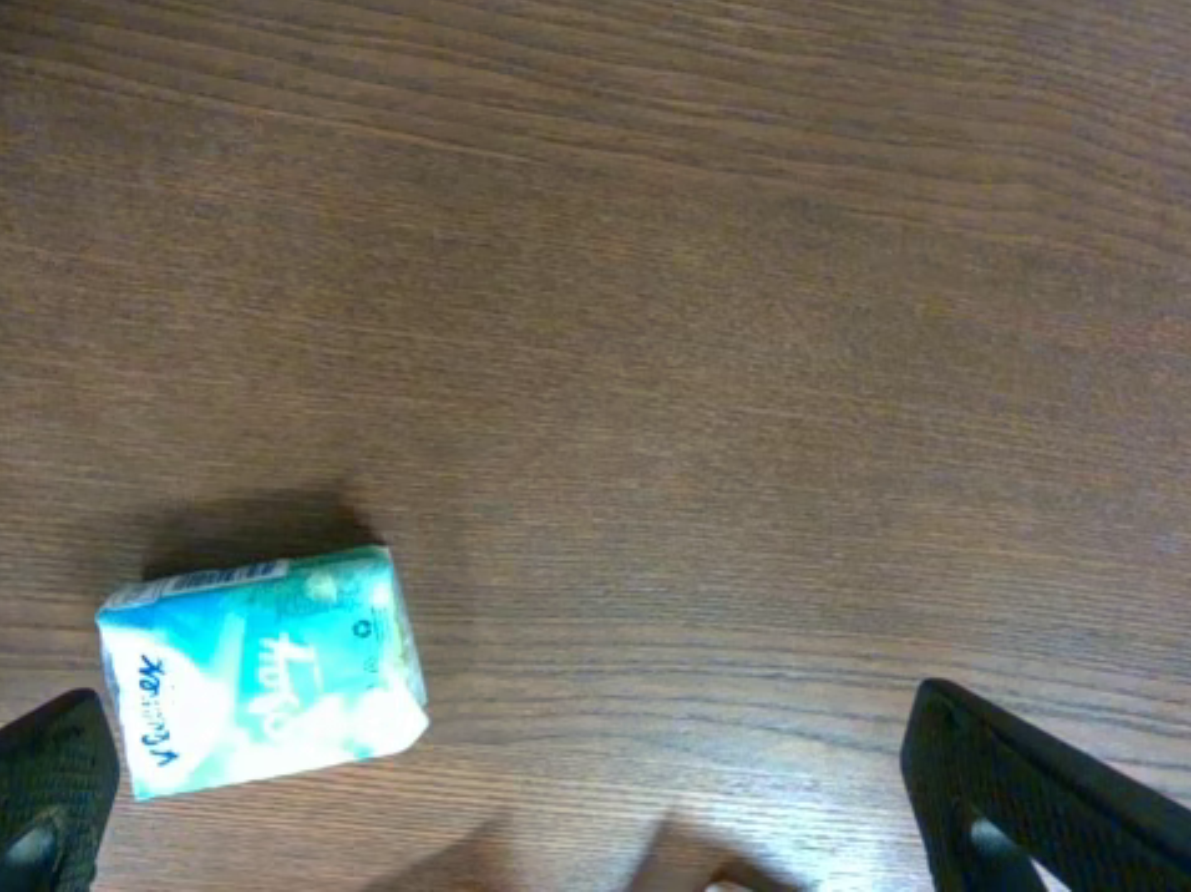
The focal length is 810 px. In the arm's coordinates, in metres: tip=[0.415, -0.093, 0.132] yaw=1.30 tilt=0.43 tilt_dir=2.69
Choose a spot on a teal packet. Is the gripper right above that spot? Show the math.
Teal packet: at (260, 659)
Where the gripper would land: (472, 545)
Offset right in the image ≈ -0.053 m
Offset up in the image ≈ -0.024 m
Image right, in the arm's axes = (cos(yaw), sin(yaw)) = (cos(1.30), sin(1.30)) = (0.267, 0.964)
Image up, in the arm's axes = (-sin(yaw), cos(yaw)) = (-0.964, 0.267)
Move = offset right × image right + offset up × image up = -0.053 × (0.267, 0.964) + (-0.024) × (-0.964, 0.267) = (0.009, -0.057) m
Target = tip + move = (0.415, -0.093) + (0.009, -0.057) = (0.424, -0.150) m
Distance to move = √(0.009² + (-0.057)²) = 0.058 m
Lined up (within 0.02 m)? 0.058 ≥ 0.02, so no
